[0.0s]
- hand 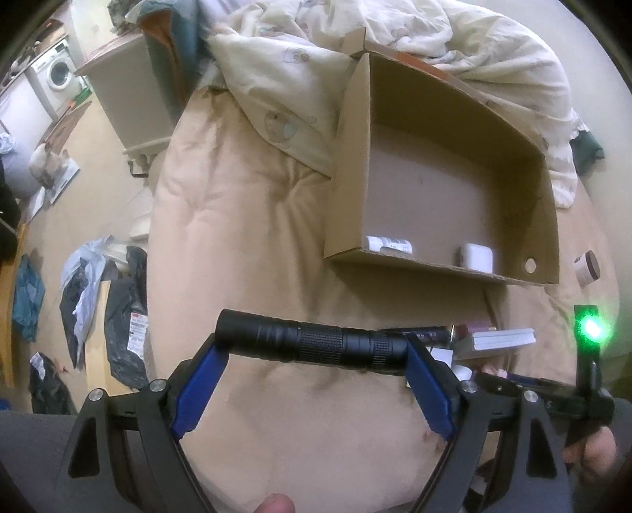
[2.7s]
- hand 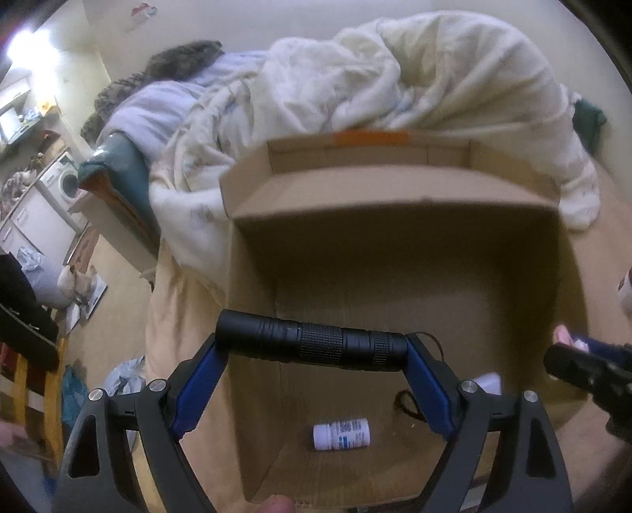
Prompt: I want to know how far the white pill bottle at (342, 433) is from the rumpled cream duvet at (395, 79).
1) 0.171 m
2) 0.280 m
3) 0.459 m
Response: 3) 0.459 m

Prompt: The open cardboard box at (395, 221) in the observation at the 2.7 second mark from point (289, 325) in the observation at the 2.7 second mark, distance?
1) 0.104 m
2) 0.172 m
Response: 1) 0.104 m

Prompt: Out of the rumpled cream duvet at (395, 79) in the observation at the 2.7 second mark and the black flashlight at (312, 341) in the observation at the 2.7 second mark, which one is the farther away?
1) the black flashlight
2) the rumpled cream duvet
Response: 2) the rumpled cream duvet

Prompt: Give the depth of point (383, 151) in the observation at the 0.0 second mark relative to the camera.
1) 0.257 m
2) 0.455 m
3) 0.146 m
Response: 1) 0.257 m

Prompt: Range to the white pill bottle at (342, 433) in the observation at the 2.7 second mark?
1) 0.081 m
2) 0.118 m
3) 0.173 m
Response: 3) 0.173 m

